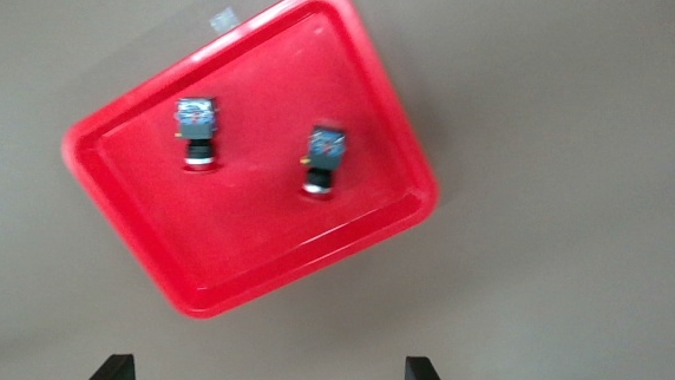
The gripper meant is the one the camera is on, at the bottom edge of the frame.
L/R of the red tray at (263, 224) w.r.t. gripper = left
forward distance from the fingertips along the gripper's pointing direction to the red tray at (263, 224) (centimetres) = 36
